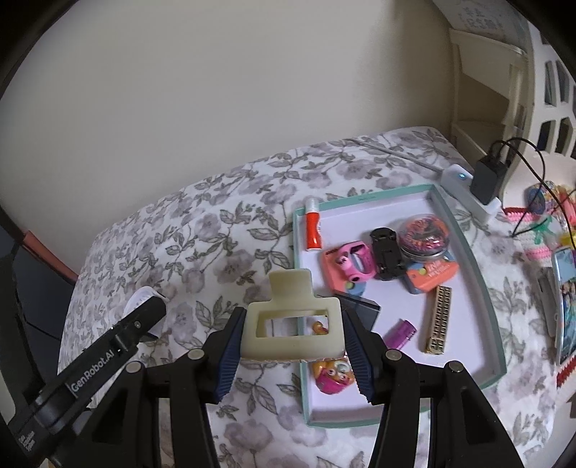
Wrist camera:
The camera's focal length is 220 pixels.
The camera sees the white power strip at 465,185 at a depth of 260 millimeters.
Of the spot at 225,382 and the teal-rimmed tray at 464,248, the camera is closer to the spot at 225,382.
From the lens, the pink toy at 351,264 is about 230 millimeters away.
